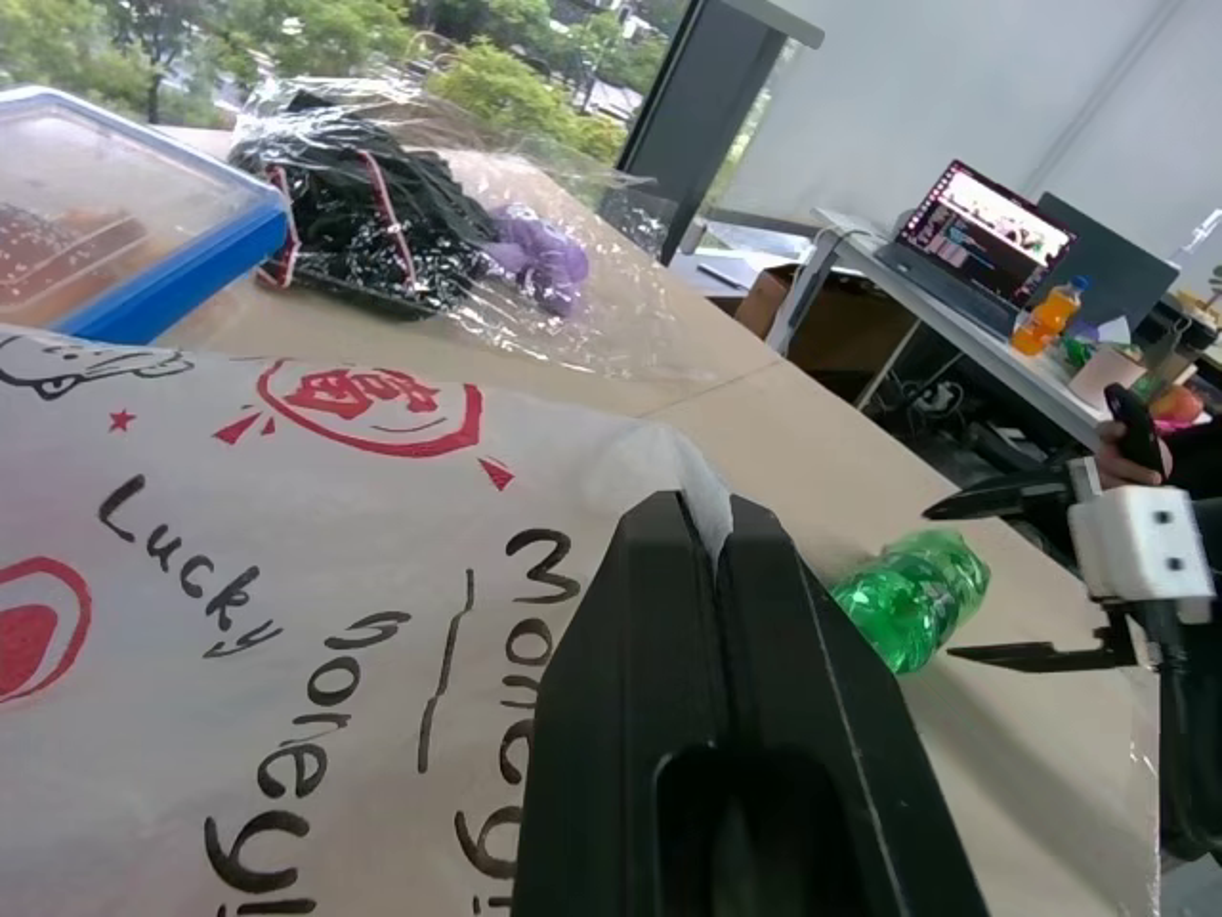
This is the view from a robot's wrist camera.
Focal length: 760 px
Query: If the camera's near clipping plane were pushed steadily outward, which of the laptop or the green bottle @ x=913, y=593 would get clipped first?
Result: The green bottle
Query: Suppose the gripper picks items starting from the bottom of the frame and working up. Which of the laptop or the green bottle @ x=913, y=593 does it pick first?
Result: The green bottle
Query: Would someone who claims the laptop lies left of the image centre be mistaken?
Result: Yes
